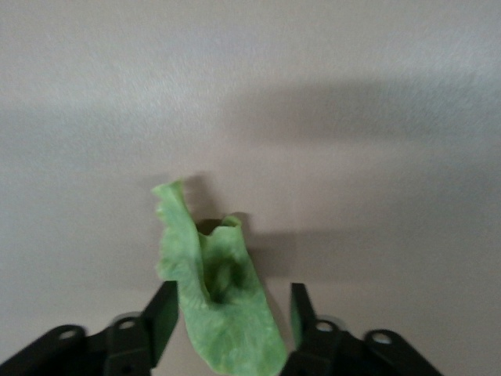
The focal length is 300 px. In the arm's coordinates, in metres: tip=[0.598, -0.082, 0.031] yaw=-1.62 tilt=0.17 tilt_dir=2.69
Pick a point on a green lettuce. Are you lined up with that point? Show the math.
Green lettuce: pixel (232, 329)
Spot straight below the gripper: (237, 287)
Error right in the image: about -0.004 m
Error up in the image: about -0.029 m
Image right, in the arm's axes = (cos(yaw), sin(yaw)) = (cos(-1.62), sin(-1.62)) = (-0.049, -0.999)
Image up, in the arm's axes = (-sin(yaw), cos(yaw)) = (0.999, -0.049)
Move = error right * image right + error up * image up = -0.004 * (-0.049, -0.999) + (-0.029) * (0.999, -0.049) = (-0.029, 0.005) m
Target = tip + move = (0.598, -0.082) + (-0.029, 0.005) = (0.569, -0.077) m
Length of the move = sqrt((-0.029)^2 + 0.005^2) = 0.029 m
Lined up (within 0.02 m)? 0.029 >= 0.02, so no
